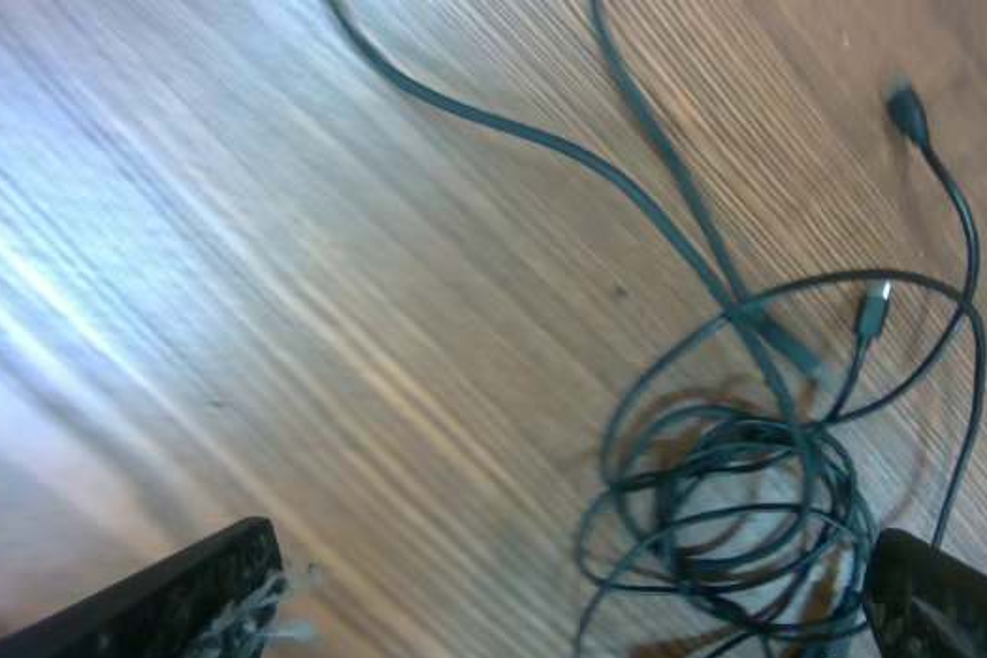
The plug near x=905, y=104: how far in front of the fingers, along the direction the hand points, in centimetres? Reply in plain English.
The approach-axis offset between the TCP and the plug near x=905, y=104 is 17.4 centimetres.
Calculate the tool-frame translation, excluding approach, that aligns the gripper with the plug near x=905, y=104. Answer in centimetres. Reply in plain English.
The in-plane displacement from the gripper axis to the plug near x=905, y=104 amounts to 12.2 centimetres right and 5.2 centimetres up.
